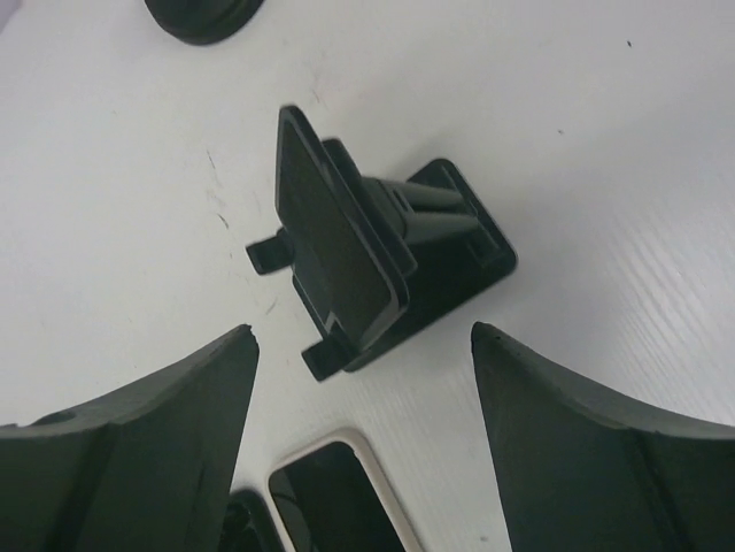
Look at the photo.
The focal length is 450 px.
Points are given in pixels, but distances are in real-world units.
the point at (643, 292) / the point at (474, 158) distance ... 100 mm
depth to the point at (643, 292) ... 197 mm
the point at (404, 345) z distance from camera ... 245 mm
which farther the point at (113, 147) or the point at (658, 22) ... the point at (113, 147)
viewer distance to the point at (686, 59) ... 189 mm
